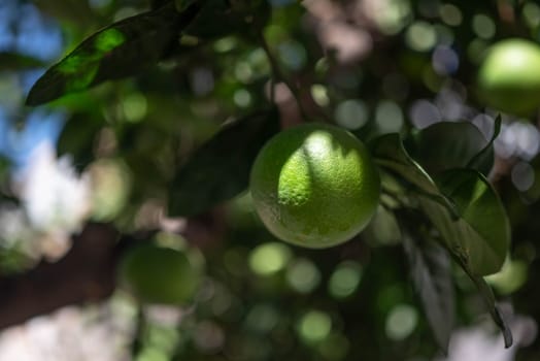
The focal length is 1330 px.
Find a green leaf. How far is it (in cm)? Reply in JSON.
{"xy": [433, 285], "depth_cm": 65.1}
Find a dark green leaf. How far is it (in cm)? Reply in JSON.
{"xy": [113, 53], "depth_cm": 59.6}
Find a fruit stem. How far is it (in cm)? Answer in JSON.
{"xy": [280, 76], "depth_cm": 64.9}
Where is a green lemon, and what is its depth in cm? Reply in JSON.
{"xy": [314, 186], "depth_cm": 57.1}
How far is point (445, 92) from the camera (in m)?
0.945
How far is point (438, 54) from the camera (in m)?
0.920
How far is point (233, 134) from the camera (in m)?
0.667
